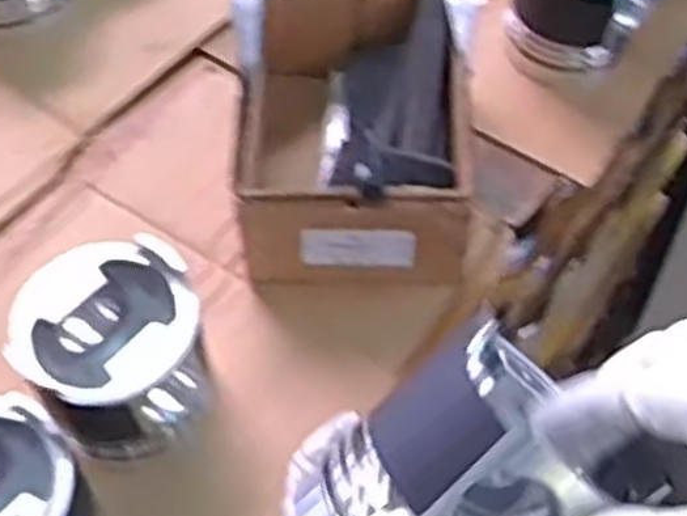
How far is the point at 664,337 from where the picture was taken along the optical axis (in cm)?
40.0

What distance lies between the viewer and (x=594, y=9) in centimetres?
70.7

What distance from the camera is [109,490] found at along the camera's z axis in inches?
23.79

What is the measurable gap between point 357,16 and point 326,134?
0.283ft

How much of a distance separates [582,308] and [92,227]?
60.0 cm

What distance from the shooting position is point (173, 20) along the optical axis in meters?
0.790

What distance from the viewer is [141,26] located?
79.0 centimetres

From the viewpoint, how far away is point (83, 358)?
23.04 inches

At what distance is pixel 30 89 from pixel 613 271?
68.7 centimetres

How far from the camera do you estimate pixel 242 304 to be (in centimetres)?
66.6

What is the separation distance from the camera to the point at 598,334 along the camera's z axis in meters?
1.365

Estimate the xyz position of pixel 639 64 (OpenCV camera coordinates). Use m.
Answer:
(0.238, -0.155, 0.784)

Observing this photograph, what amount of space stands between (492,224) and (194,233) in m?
0.208

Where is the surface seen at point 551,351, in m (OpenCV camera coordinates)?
(0.223, 0.099, 1.060)

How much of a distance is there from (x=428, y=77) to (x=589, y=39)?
0.474 ft

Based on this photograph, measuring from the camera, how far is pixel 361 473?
0.374 meters

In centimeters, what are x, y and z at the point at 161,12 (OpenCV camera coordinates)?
(-14.4, -19.6, 79.4)
